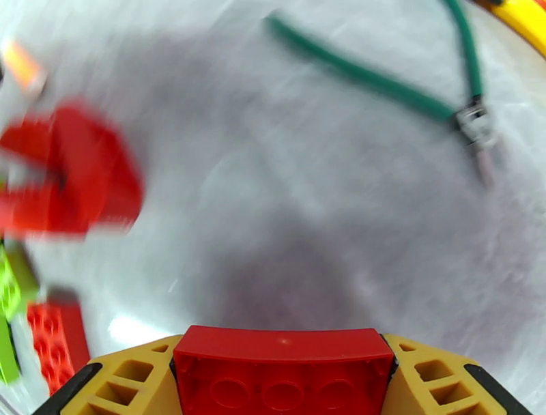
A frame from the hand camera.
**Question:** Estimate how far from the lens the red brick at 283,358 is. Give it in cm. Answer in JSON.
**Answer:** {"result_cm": 6.2}

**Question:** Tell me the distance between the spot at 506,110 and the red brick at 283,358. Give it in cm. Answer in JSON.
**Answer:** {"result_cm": 18.4}

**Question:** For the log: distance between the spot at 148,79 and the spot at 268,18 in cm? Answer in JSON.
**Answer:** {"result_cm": 7.2}

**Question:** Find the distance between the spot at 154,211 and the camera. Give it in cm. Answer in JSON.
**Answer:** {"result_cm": 12.2}

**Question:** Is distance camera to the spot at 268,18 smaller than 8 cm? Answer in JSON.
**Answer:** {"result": false}

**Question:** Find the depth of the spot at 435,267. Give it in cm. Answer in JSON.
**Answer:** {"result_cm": 12.0}

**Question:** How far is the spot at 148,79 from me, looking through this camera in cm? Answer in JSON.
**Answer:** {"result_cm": 12.7}

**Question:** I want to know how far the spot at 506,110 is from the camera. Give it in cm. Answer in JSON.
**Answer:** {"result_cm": 12.7}

